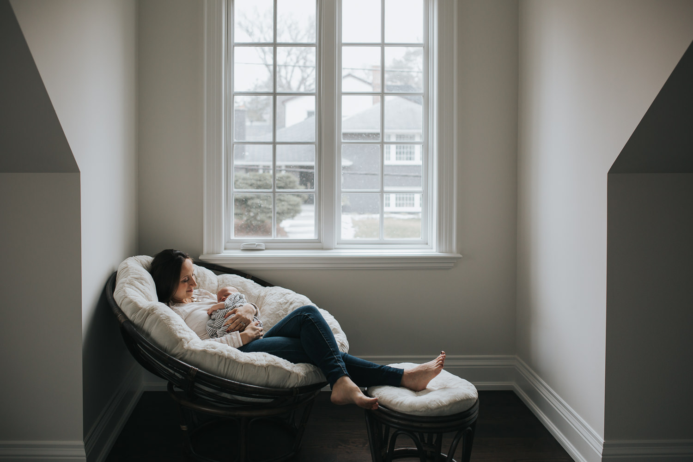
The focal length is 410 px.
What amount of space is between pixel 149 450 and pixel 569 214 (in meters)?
2.32

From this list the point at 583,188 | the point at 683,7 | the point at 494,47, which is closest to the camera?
the point at 683,7

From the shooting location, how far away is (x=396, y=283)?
2590 mm

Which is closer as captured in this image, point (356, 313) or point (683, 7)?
point (683, 7)

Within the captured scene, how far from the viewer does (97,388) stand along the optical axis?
190cm

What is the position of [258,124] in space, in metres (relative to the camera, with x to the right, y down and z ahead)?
(-0.58, -0.70, 2.70)

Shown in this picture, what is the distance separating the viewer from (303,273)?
257 cm

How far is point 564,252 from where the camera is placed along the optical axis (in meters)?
2.07

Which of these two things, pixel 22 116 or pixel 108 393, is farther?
pixel 108 393

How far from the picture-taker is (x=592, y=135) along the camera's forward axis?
5.92 feet

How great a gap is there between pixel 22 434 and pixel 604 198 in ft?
8.76

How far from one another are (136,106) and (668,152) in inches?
107

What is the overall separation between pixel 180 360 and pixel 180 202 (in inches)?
47.4

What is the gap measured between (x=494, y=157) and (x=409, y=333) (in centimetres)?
124

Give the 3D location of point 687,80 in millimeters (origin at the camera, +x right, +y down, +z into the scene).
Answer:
(1156, -510, 1391)

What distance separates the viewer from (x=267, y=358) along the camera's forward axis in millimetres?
1698

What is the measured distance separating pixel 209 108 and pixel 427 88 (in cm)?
139

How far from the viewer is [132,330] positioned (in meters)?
1.68

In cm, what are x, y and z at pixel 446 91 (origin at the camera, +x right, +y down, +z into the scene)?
(63, -87, 256)

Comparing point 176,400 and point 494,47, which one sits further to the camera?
point 494,47

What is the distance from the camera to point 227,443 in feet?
6.59

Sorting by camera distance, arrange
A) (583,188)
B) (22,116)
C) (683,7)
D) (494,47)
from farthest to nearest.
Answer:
(494,47)
(583,188)
(22,116)
(683,7)

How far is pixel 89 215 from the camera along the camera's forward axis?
1.84 meters
